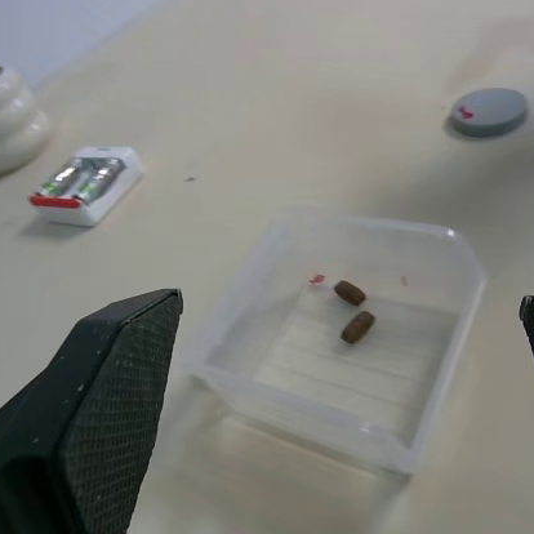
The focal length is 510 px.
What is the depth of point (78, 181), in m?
0.387
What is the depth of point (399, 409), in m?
0.211
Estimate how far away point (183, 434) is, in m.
0.231
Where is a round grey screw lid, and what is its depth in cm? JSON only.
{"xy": [485, 114], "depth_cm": 34.1}
